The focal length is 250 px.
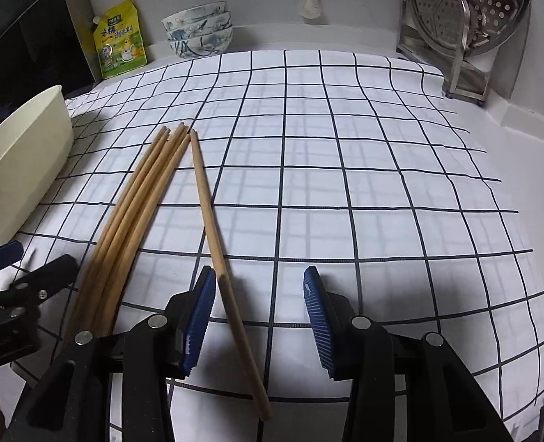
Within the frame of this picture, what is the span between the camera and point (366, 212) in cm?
16.0

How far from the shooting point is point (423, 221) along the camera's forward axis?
0.15 metres

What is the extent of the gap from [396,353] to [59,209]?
277 mm

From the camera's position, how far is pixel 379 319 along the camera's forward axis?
11.8 cm

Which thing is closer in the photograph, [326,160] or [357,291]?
[357,291]

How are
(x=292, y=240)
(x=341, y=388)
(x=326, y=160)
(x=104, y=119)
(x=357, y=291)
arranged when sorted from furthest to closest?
(x=104, y=119), (x=326, y=160), (x=292, y=240), (x=357, y=291), (x=341, y=388)

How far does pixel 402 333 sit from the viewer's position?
0.11 m

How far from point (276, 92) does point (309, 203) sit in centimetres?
17.2

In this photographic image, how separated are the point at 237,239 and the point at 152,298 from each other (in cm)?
6.5

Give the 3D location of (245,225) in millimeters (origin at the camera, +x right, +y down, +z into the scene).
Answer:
(-17, 3, 161)

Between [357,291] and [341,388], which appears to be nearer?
[341,388]

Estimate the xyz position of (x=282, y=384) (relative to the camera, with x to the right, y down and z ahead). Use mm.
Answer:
(6, 78, 102)

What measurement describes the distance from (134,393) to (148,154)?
20.7 cm

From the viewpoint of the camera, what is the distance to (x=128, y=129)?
0.822 feet

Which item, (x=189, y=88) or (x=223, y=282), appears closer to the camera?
(x=223, y=282)

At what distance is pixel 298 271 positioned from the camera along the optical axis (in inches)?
5.52

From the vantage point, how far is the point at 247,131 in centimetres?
22.3

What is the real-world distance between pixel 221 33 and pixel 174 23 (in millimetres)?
80

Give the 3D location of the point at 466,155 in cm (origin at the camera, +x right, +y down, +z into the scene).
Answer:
(19.4, -6.3, 18.9)

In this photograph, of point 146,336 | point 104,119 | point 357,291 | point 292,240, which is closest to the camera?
point 146,336

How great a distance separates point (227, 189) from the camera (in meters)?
0.18

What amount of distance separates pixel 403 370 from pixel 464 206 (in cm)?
15.4

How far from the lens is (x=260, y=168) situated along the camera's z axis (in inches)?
7.54
